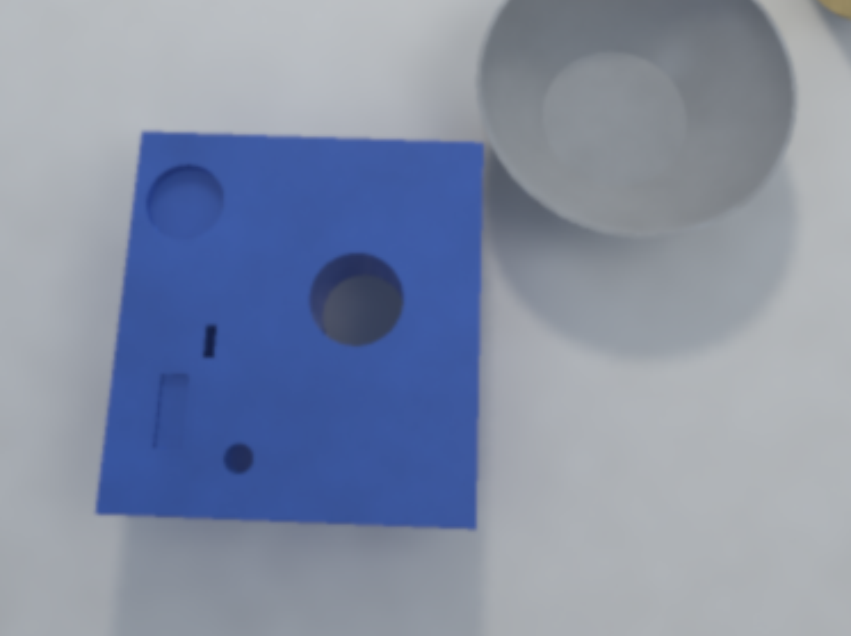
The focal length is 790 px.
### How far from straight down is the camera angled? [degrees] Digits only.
8

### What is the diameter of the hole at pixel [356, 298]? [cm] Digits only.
4.4

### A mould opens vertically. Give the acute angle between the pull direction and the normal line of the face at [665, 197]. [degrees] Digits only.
42

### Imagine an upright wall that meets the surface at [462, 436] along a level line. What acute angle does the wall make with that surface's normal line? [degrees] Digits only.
0

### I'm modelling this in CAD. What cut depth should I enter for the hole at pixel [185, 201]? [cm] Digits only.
0.7

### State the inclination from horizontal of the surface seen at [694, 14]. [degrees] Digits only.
48

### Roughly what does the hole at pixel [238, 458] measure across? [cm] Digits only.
1.3

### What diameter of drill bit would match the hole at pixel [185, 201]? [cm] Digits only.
3.7

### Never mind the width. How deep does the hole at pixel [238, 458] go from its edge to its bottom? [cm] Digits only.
1.2

